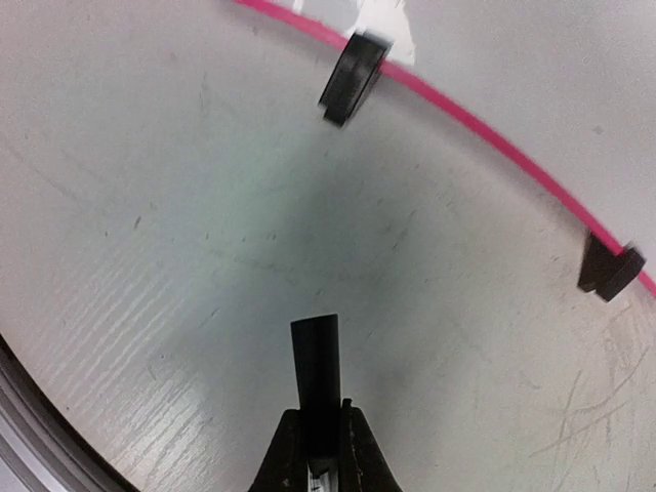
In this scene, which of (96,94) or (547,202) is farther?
(547,202)

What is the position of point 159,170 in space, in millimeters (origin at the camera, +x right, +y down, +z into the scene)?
(-65, -31, 131)

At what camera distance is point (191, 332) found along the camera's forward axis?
123 mm

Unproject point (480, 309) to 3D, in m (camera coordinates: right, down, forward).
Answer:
(0.070, 0.027, 0.143)

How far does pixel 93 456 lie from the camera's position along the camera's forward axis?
107 millimetres

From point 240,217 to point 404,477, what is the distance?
105 millimetres

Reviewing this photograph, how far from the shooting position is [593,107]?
103 millimetres

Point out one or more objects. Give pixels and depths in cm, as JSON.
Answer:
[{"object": "table", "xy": [154, 256], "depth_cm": 12.5}, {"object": "black marker", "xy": [316, 354], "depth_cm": 8.6}]

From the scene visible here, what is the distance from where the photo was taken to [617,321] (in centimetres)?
15.8

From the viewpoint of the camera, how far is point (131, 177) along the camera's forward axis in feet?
0.422

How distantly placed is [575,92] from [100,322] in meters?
0.205

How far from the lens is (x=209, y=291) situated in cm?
12.7

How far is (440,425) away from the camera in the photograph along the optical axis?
132mm

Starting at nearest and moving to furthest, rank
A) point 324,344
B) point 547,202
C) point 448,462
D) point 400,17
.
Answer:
1. point 324,344
2. point 400,17
3. point 448,462
4. point 547,202

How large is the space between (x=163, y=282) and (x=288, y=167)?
0.067 m

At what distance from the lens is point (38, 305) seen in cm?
11.3

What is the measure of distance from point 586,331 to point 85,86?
0.941 ft

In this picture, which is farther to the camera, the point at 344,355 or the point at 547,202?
the point at 547,202
